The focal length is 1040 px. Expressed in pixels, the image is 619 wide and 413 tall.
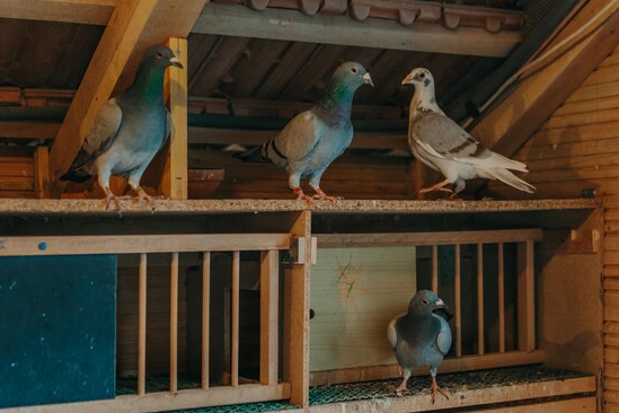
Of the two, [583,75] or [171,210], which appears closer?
[171,210]

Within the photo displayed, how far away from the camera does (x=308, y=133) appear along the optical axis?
10.3ft

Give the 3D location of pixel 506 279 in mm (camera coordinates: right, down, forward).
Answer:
(765, 282, 4039)

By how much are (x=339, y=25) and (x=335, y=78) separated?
280 mm

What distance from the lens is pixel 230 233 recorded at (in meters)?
3.41

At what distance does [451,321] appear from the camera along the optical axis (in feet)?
13.2

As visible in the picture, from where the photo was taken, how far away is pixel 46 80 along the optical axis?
349 cm

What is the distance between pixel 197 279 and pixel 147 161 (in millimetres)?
683

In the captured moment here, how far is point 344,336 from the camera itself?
3402 mm

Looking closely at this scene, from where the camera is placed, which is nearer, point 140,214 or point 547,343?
point 140,214

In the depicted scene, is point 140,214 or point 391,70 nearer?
point 140,214

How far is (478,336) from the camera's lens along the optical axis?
145 inches

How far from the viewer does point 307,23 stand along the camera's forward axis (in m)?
3.32

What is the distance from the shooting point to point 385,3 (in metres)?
3.43

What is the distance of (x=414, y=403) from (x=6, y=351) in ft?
4.24

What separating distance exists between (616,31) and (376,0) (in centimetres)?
81

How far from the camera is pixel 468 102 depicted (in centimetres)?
395

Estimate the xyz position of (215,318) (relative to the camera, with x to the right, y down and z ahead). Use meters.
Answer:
(-0.30, 0.36, 3.36)

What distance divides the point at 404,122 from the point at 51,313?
6.16 feet

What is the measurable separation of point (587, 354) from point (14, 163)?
212 centimetres

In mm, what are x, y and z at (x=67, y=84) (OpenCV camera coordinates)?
(-820, -414, 3523)
